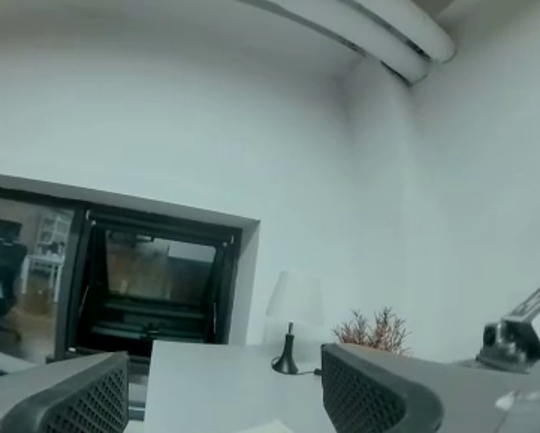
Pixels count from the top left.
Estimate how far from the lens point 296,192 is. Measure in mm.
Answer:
I'd say 1226 mm.
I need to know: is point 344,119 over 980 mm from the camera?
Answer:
yes
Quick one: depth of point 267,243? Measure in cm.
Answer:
109.4 cm or so.
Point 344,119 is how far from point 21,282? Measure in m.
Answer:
They're about 2.277 m apart.
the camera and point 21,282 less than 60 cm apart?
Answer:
no
